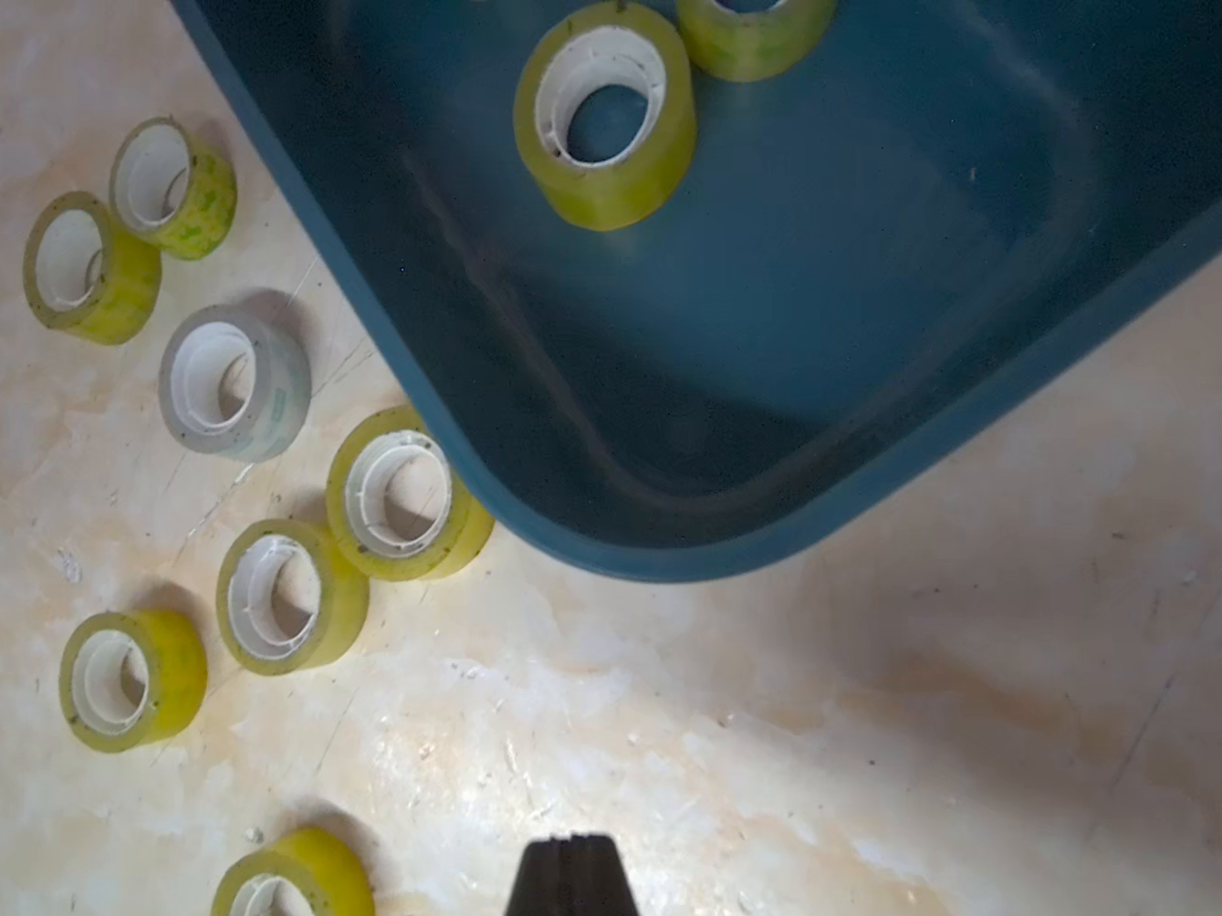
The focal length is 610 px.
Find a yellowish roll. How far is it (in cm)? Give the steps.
Position in the image: (615, 43)
Endpoints: (513, 127), (694, 104)
Apparent size = √((694 - 513)² + (127 - 104)²) = 182 px
Actual size ≈ 4.9 cm
Depth = focal length × actual size / apparent size = 610 × 4.9 / 182 = 16.4 cm
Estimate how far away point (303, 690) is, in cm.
20.9
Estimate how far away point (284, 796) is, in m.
0.21
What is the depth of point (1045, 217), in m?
0.15
